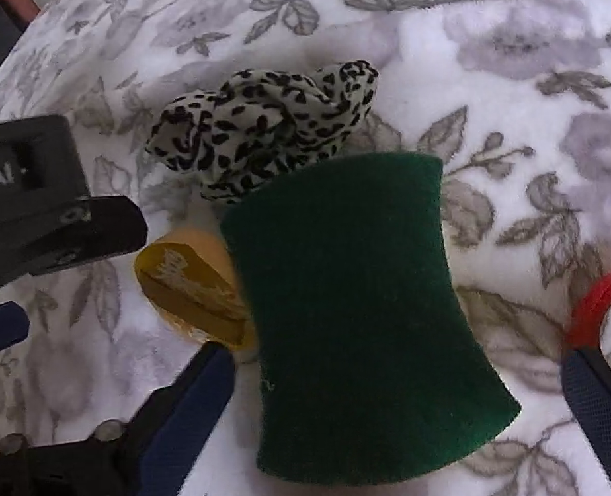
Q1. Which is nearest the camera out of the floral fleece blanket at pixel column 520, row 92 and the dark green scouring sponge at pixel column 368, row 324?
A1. Pretty sure it's the dark green scouring sponge.

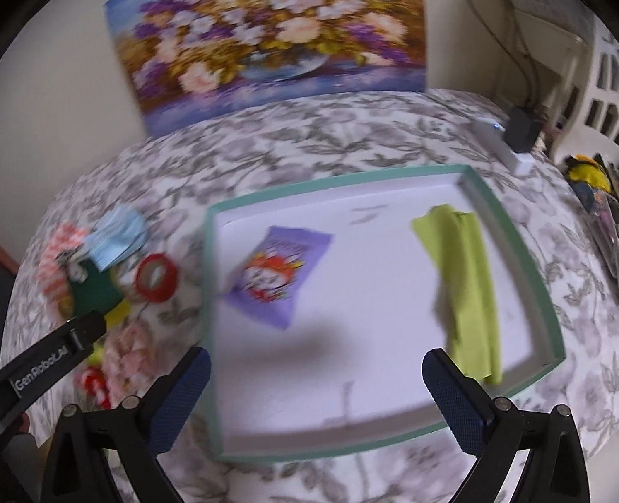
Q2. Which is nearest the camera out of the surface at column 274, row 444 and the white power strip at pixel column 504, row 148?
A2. Pretty sure it's the surface at column 274, row 444.

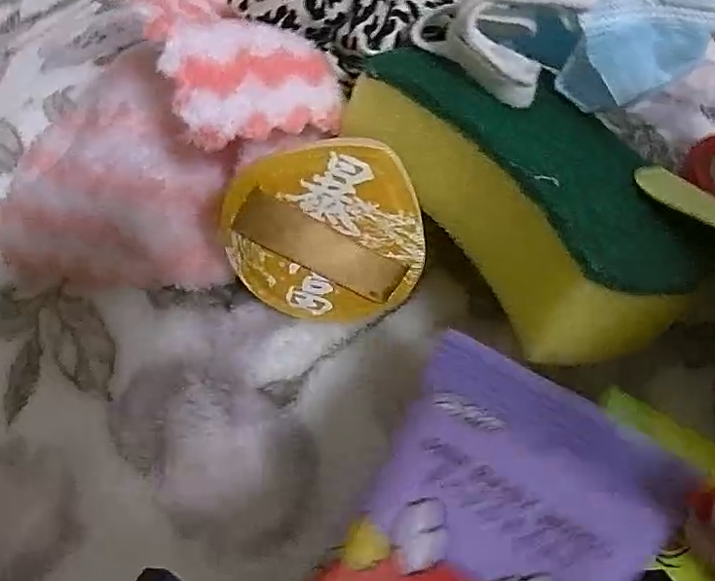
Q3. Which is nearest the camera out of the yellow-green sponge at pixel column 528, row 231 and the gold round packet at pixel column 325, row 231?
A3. Pretty sure it's the yellow-green sponge.

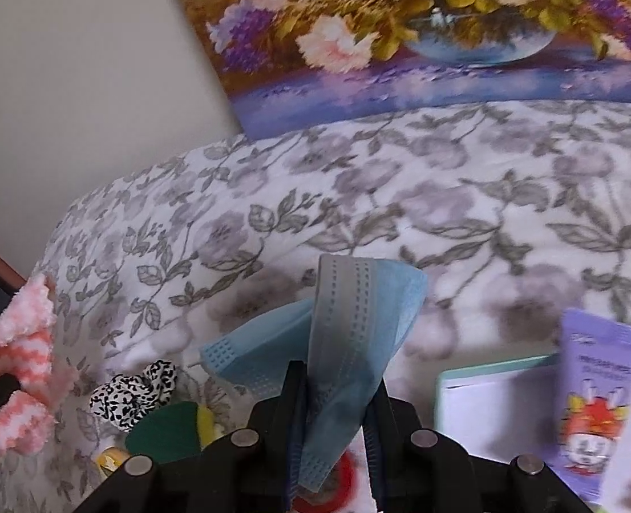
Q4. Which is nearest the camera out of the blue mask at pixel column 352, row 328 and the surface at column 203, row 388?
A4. Pretty sure it's the blue mask at pixel column 352, row 328.

